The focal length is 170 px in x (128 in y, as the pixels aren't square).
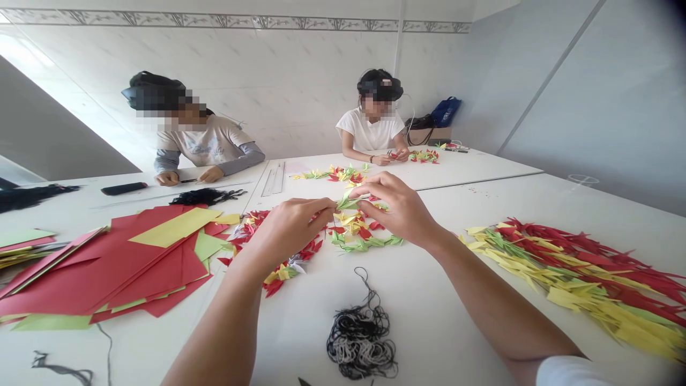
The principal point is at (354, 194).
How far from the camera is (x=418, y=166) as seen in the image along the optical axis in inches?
33.85

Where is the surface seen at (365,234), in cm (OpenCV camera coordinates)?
(2.9, 13.9, 43.9)

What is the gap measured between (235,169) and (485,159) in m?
1.278

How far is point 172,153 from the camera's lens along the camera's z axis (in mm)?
927

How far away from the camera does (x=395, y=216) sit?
8.20 inches

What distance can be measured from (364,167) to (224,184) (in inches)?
25.49

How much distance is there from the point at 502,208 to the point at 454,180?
0.693ft

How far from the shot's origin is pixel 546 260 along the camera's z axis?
36.3 cm

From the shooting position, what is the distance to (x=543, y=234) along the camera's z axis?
0.431 metres

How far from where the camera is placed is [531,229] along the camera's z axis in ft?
1.447

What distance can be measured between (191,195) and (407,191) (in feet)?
2.404

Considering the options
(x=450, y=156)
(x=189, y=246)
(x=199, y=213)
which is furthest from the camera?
(x=450, y=156)

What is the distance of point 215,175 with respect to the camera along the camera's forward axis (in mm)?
761

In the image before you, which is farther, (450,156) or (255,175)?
(450,156)

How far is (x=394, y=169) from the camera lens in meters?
0.837

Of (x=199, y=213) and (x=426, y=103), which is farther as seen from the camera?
(x=426, y=103)

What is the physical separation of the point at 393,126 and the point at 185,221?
3.677 ft

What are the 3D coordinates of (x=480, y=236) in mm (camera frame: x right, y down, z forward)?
(320, 145, 429)

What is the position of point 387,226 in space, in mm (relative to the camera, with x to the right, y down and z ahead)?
(43, 56, 217)

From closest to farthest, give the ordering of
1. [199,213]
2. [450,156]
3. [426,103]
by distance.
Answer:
[199,213] → [450,156] → [426,103]

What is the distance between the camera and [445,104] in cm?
171.0

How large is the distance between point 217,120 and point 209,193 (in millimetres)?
566
